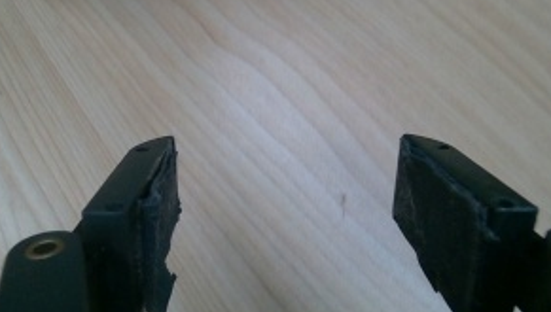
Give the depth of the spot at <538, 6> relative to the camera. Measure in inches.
9 inches.

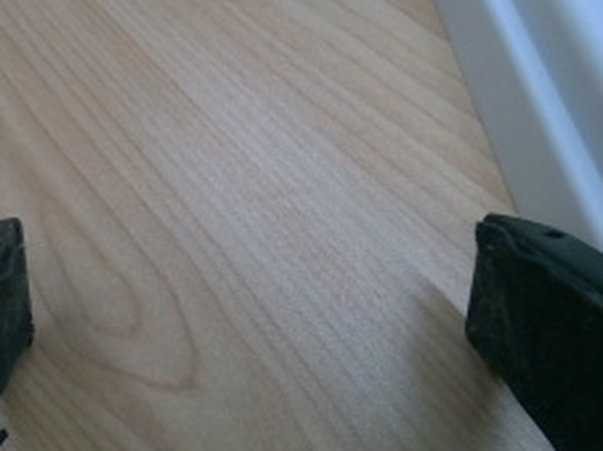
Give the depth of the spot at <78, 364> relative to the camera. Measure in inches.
4 inches.

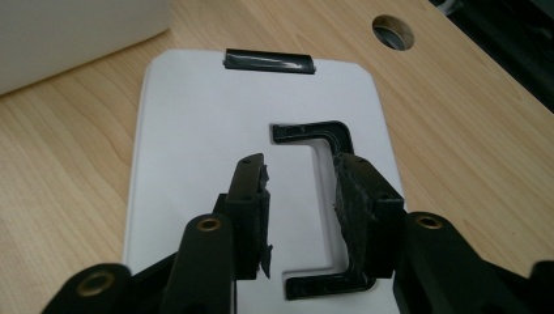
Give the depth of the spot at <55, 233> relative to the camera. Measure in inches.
7 inches.

